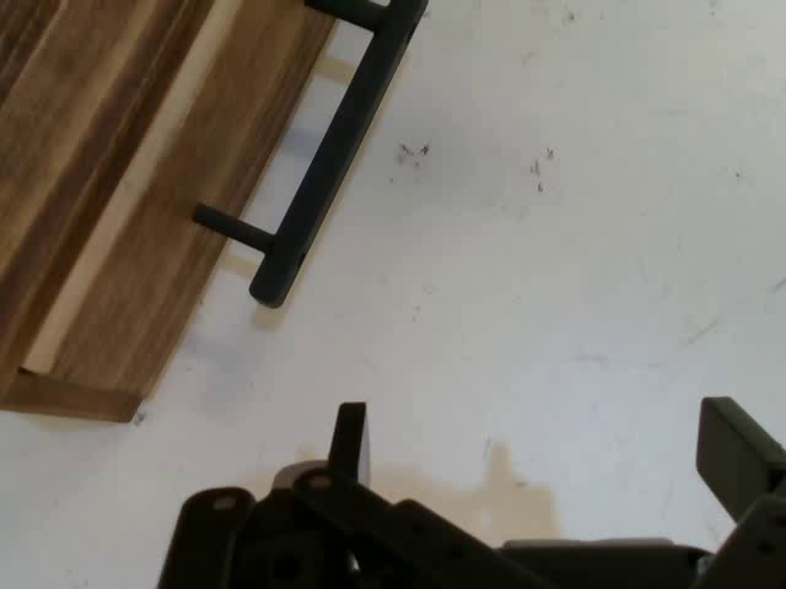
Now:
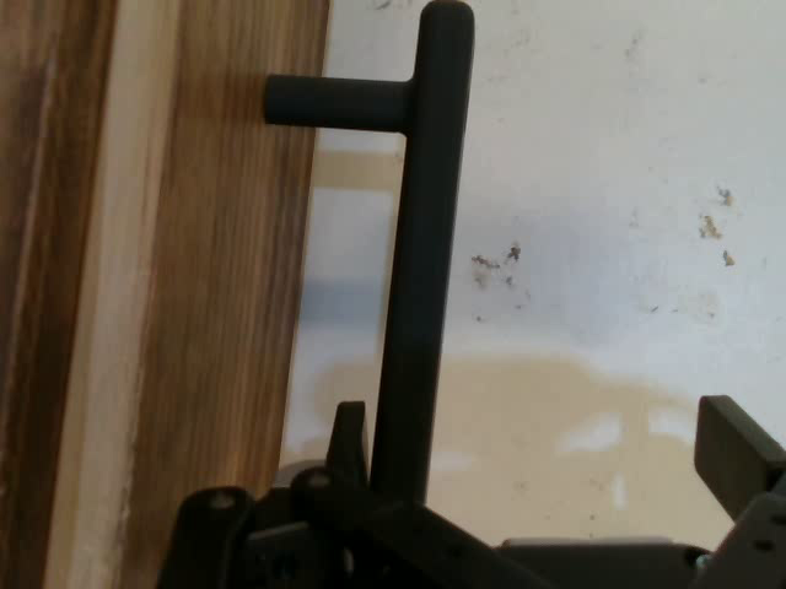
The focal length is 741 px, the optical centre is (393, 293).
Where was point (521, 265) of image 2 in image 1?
[429, 159]
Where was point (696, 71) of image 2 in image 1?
[558, 82]
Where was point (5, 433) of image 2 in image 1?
[156, 58]
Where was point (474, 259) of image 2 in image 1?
[400, 146]
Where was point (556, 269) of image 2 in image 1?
[445, 166]
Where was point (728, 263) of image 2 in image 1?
[540, 190]
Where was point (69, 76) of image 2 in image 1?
out of view
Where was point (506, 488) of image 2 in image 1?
[373, 279]
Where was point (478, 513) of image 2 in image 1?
[352, 289]
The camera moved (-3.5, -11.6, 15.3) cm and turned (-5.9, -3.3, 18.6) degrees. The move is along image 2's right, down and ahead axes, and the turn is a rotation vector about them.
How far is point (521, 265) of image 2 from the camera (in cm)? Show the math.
In image 1: (429, 159)
Lens distortion: small
With the camera's turn undone = (429, 159) rotated by (5.9, 3.3, -18.6) degrees = (414, 68)
Parallax in y = 68 - 265 = -197 px
Pixels from centre = 68 - 293 = -225 px
Depth = (focal length * move down - pixels from centre * move ahead) / parallax = (741 * (-11.6) - (-225) * 15.3) / (-197) = (-8595.6 - (-3442.5)) / (-197) = -5153.1 / (-197) = 26.2 cm
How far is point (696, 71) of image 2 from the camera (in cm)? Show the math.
In image 1: (558, 82)
Lens distortion: small
With the camera's turn undone = (558, 82) rotated by (5.9, 3.3, -18.6) degrees = (517, -57)
Parallax in x = 517 - 696 = -179 px
Pixels from centre = 517 - 393 = 124 px
Depth = (focal length * move right - pixels from centre * move ahead) / parallax = (741 * (-3.5) - 124 * 15.3) / (-179) = (-2593.5 - 1897.2) / (-179) = -4490.7 / (-179) = 25.1 cm
